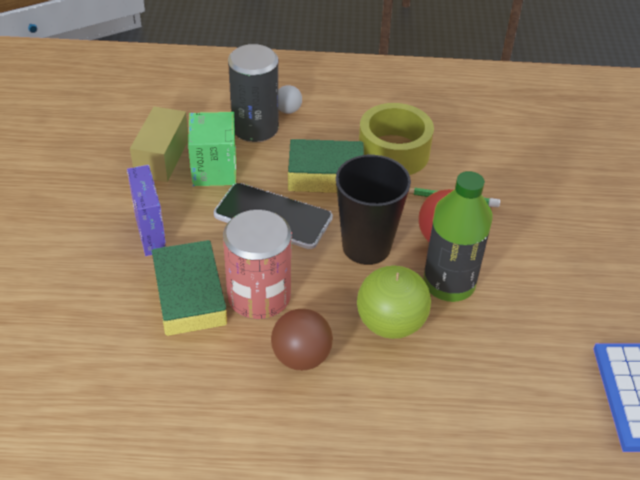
Who is nearer to the camera, the ball at x=301, y=339 or the sponge at x=318, y=163? Reply in plain English.
Of the ball at x=301, y=339 and the sponge at x=318, y=163, the lower depth value goes to the ball.
what depth is the surface at x=494, y=195 at
Reply in plain English.
The camera's distance to the surface at x=494, y=195 comes out to 1153mm.
Distance, the bottle at x=458, y=240 to the sponge at x=318, y=163? Reply in plain English.
The 3D distance between the bottle at x=458, y=240 and the sponge at x=318, y=163 comes to 255mm.
How far is the can at x=258, y=263 from where the picture was taken? Reply in plain English.
The z-distance from the camera to the can at x=258, y=263 is 925mm.
